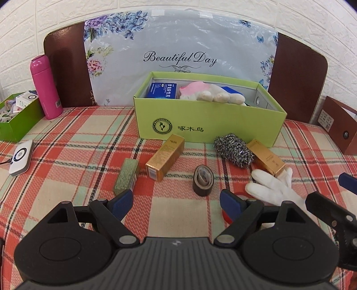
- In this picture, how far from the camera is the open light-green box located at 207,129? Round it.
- 29 centimeters
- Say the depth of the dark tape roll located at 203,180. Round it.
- 23 centimeters
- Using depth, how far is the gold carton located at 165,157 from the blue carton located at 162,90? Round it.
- 15 centimeters
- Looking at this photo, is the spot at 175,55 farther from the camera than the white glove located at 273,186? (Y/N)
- Y
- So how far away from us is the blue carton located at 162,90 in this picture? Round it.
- 32 centimeters
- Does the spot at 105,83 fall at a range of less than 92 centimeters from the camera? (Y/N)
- Y
